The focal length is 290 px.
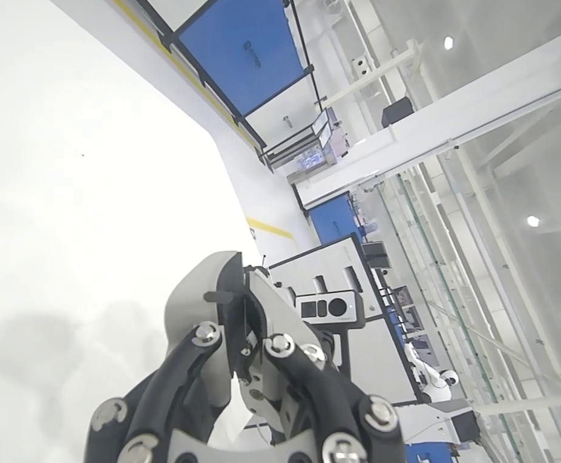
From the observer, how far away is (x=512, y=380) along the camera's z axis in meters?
4.255

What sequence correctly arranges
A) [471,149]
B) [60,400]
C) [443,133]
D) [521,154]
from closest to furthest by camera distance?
1. [60,400]
2. [443,133]
3. [521,154]
4. [471,149]

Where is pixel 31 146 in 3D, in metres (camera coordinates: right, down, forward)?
(-0.224, -0.078, 0.230)

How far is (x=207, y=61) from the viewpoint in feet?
7.965

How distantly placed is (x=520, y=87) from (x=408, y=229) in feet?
7.914

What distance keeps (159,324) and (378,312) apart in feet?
2.764

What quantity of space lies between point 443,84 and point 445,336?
367.8 centimetres

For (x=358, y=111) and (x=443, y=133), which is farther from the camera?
(x=358, y=111)

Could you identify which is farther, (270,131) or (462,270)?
(462,270)

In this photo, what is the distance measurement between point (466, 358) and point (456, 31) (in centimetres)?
447.7

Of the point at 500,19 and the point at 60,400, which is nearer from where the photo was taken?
the point at 60,400

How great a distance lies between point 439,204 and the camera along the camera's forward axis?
4.826 meters

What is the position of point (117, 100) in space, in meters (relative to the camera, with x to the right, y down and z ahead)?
(-0.229, -0.183, 0.385)

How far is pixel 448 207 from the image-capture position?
4.745 m

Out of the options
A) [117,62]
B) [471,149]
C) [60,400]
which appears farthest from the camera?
[471,149]

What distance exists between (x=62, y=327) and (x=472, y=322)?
556.5cm

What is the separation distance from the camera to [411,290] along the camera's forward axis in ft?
15.189

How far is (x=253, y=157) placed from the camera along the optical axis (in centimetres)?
345.1

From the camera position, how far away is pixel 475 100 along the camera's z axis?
3028 millimetres

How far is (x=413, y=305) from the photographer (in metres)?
4.589

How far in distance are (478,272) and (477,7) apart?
3306 mm

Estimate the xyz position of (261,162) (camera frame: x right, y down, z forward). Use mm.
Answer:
(-266, -877, 3727)

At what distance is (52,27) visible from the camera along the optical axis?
0.319 meters
